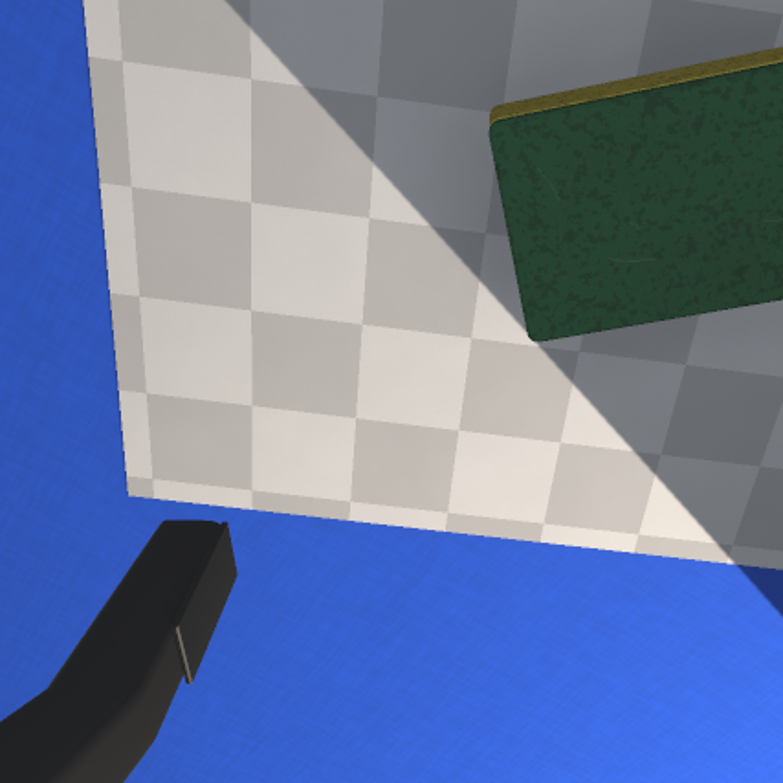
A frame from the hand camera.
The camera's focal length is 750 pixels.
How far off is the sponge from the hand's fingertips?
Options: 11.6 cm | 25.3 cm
11.6 cm
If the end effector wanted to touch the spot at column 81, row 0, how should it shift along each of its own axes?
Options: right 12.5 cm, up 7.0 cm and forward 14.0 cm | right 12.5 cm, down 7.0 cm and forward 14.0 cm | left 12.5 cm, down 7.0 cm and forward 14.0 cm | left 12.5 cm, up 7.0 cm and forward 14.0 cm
left 12.5 cm, up 7.0 cm and forward 14.0 cm
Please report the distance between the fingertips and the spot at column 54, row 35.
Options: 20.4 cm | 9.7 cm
20.4 cm
